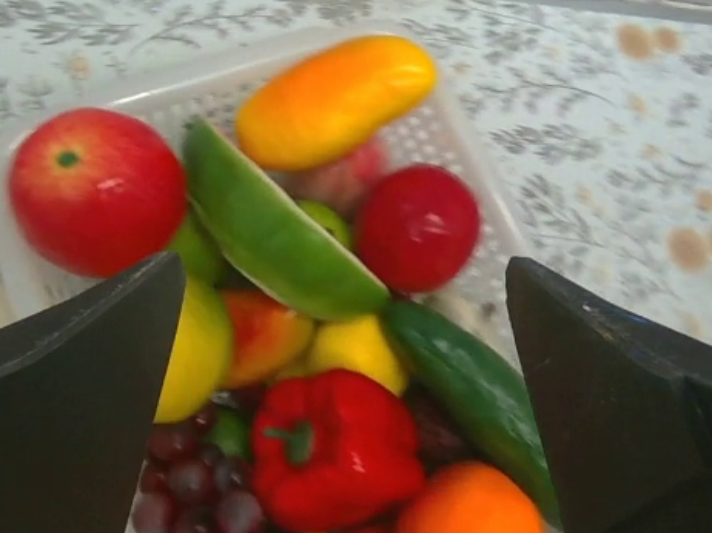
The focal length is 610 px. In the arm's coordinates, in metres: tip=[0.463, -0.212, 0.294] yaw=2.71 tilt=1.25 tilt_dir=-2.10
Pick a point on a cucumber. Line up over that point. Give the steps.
Cucumber: at (481, 392)
Spot straight below the gripper: (241, 349)
Gap right in the image ≈ 0.125 m
Gap up in the image ≈ -0.020 m
Image right, in the arm's axes = (cos(yaw), sin(yaw)) = (cos(2.71), sin(2.71)) = (-0.908, 0.418)
Image up, in the arm's axes = (-sin(yaw), cos(yaw)) = (-0.418, -0.908)
Move = gap right · image right + gap up · image up = 0.125 · (-0.908, 0.418) + (-0.020) · (-0.418, -0.908) = (-0.105, 0.070) m
New position = tip + move = (0.463, -0.212) + (-0.105, 0.070) = (0.358, -0.142) m
Length of the move = √((-0.105)² + 0.070²) = 0.126 m
Already lined up (within 0.02 m)? 0.126 ≥ 0.02, so no
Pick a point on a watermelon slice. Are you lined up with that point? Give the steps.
Watermelon slice: at (270, 239)
Spot straight below the gripper: (241, 349)
Gap right in the image ≈ 0.004 m
Gap up in the image ≈ 0.048 m
Image right, in the arm's axes = (cos(yaw), sin(yaw)) = (cos(2.71), sin(2.71)) = (-0.908, 0.418)
Image up, in the arm's axes = (-sin(yaw), cos(yaw)) = (-0.418, -0.908)
Move = gap right · image right + gap up · image up = 0.004 · (-0.908, 0.418) + 0.048 · (-0.418, -0.908) = (-0.024, -0.042) m
New position = tip + move = (0.463, -0.212) + (-0.024, -0.042) = (0.439, -0.254) m
Length of the move = √((-0.024)² + (-0.042)²) = 0.048 m
Lined up (within 0.02 m)? 0.048 ≥ 0.02, so no
